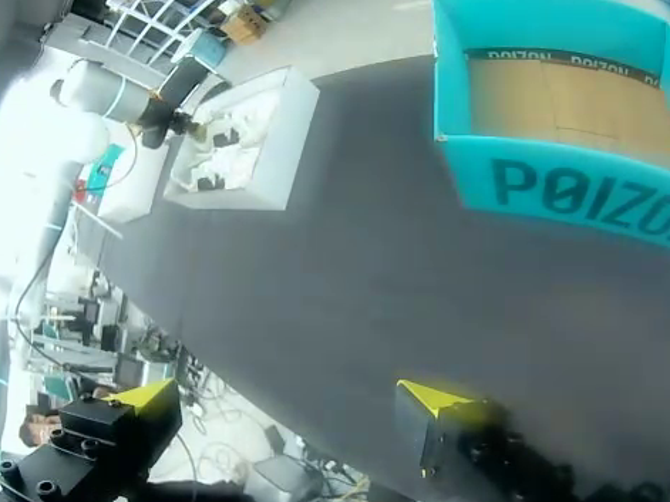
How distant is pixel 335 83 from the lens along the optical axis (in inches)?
22.88

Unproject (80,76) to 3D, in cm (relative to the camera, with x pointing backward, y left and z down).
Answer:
(-33.3, 44.7, -34.7)

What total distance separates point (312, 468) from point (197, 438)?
111.1 centimetres

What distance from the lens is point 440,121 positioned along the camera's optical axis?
0.849 ft

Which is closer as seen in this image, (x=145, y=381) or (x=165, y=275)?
(x=165, y=275)

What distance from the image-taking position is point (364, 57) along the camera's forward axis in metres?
1.65

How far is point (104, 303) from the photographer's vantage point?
245.3cm

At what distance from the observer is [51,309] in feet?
8.34

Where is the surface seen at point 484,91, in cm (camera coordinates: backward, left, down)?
(-38.6, -24.4, -25.3)

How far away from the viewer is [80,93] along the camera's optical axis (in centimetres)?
35.1

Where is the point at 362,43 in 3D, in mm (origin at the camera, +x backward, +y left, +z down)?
(-1702, -239, -1422)

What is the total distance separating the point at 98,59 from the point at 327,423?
16.574ft

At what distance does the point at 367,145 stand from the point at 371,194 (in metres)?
0.10

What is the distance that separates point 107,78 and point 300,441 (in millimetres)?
1383

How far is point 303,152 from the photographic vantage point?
574 millimetres

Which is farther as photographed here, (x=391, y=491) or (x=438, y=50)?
(x=391, y=491)

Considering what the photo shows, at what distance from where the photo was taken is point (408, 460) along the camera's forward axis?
0.32 meters

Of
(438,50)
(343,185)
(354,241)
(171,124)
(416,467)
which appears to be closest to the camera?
(438,50)

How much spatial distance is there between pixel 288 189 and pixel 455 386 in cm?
43.6

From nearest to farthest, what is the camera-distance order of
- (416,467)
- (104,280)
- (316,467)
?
(416,467)
(316,467)
(104,280)

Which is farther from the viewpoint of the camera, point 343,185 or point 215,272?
point 215,272

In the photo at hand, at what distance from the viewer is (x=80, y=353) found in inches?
58.18

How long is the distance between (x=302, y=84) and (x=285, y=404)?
0.61 meters
